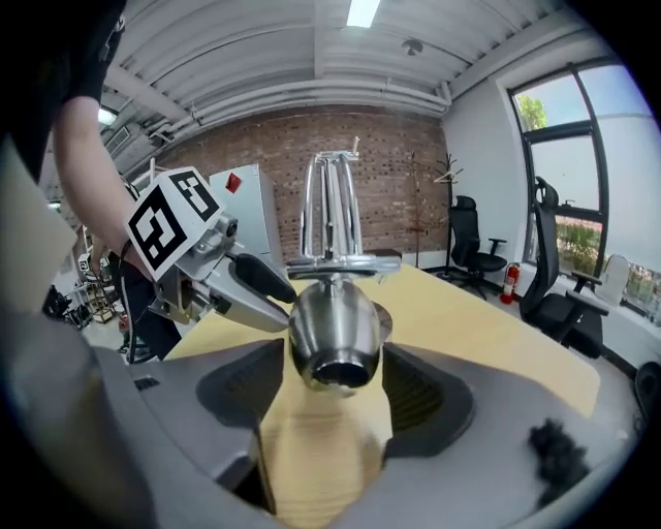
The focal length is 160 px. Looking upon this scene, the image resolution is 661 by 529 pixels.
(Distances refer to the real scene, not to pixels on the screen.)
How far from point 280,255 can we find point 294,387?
1.834 meters

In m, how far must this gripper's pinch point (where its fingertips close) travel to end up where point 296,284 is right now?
0.374

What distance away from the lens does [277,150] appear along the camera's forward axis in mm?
1658

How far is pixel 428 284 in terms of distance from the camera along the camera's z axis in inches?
15.19

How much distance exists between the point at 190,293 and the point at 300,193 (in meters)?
1.984

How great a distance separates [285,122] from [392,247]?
89.10 inches

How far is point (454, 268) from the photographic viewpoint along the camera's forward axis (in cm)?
207.2

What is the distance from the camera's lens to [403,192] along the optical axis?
1934mm

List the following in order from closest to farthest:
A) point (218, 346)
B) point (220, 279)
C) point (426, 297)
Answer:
point (220, 279), point (218, 346), point (426, 297)

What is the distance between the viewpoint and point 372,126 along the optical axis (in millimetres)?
1657

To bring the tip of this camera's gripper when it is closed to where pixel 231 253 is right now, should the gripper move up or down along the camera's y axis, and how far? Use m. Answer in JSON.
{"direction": "up", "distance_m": 0.066}

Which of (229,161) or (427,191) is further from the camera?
(427,191)

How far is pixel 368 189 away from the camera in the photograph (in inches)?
74.50

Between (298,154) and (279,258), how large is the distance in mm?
1348

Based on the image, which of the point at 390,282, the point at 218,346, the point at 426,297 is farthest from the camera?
the point at 390,282

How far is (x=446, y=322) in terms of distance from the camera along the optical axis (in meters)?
0.228

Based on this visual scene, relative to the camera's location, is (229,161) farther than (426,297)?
Yes

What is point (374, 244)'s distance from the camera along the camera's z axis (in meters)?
2.100

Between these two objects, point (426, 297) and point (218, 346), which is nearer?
point (218, 346)

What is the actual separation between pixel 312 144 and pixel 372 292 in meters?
2.100

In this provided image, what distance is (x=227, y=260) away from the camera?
0.146 metres

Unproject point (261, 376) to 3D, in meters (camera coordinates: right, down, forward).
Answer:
(-0.040, 0.063, 0.071)

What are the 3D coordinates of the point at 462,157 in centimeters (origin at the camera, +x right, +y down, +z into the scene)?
(183.1, -152.3, 156.4)

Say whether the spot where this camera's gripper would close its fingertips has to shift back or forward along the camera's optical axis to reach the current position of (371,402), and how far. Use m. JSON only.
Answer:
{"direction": "forward", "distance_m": 0.020}

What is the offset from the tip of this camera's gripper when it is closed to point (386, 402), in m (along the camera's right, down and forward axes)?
(0.061, 0.089, 0.017)

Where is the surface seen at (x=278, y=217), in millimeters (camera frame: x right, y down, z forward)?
(-715, -606, 1896)

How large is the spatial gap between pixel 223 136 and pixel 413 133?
2.685 meters
